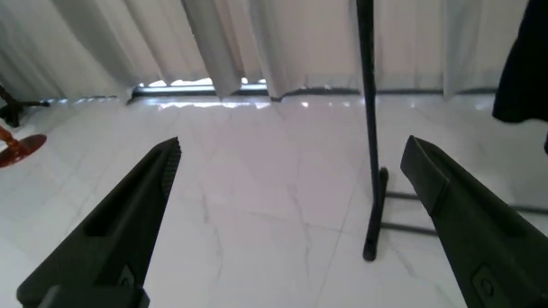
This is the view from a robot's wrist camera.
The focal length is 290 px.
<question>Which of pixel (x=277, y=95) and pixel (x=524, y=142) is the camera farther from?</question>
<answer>pixel (x=277, y=95)</answer>
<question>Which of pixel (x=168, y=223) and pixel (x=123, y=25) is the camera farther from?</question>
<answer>pixel (x=123, y=25)</answer>
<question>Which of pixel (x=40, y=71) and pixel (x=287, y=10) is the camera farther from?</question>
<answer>pixel (x=40, y=71)</answer>
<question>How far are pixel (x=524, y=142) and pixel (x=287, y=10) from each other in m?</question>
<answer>~1.21 m</answer>
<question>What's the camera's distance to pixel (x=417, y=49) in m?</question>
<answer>~1.42 m</answer>
